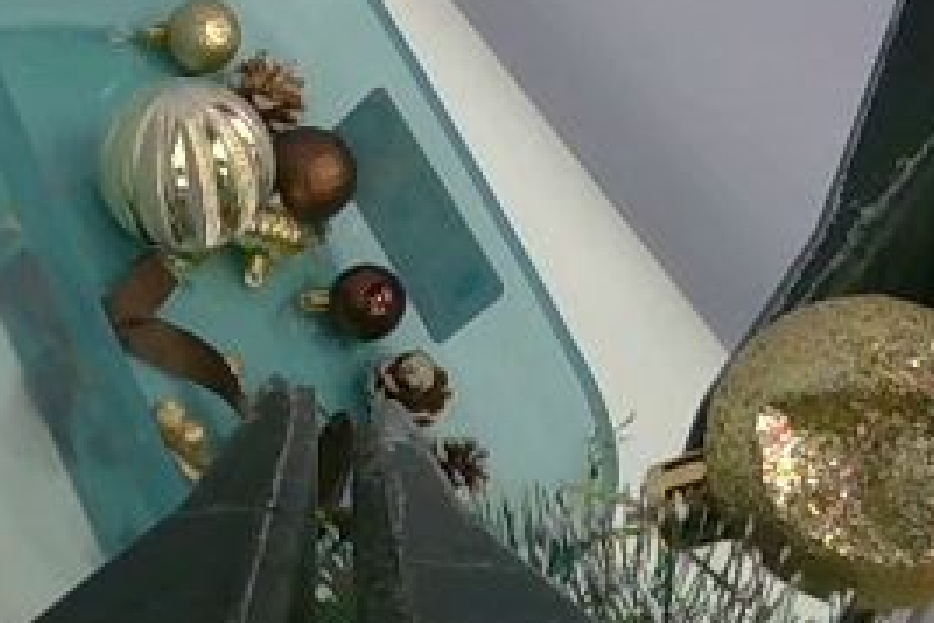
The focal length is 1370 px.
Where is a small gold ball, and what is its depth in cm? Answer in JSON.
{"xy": [872, 439], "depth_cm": 15.6}
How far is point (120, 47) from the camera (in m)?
0.680
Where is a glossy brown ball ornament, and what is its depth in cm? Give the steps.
Position in the image: (313, 159)
Endpoints: (314, 127), (314, 222)
Apparent size = 222 - 127 = 95 px
Physical size ≈ 4.6 cm
Distance from the camera = focal length * physical size / apparent size = 1370 * 4.6 / 95 = 66.3 cm
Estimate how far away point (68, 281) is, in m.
0.491
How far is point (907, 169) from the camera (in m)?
0.204
